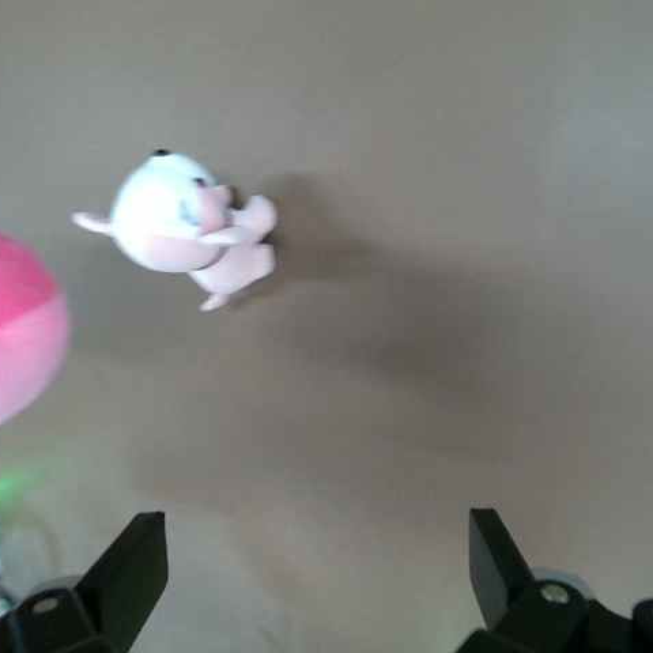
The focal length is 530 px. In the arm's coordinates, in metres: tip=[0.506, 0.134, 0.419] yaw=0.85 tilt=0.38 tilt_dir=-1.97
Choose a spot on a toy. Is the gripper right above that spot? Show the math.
Toy: at (176, 223)
Where the gripper would land: (482, 296)
Gap right in the picture ≈ -0.251 m
Gap up in the picture ≈ 0.079 m
Picture right, in the arm's axes = (cos(yaw), sin(yaw)) = (cos(0.85), sin(0.85)) = (0.660, 0.751)
Picture up, in the arm's axes = (-sin(yaw), cos(yaw)) = (-0.751, 0.660)
Move = gap right * picture right + gap up * picture up = -0.251 * (0.660, 0.751) + 0.079 * (-0.751, 0.660) = (-0.225, -0.136) m
New position = tip + move = (0.506, 0.134) + (-0.225, -0.136) = (0.281, -0.002) m
Length of the move = sqrt((-0.225)^2 + (-0.136)^2) = 0.263 m
Lined up (within 0.02 m)? 0.263 >= 0.02, so no
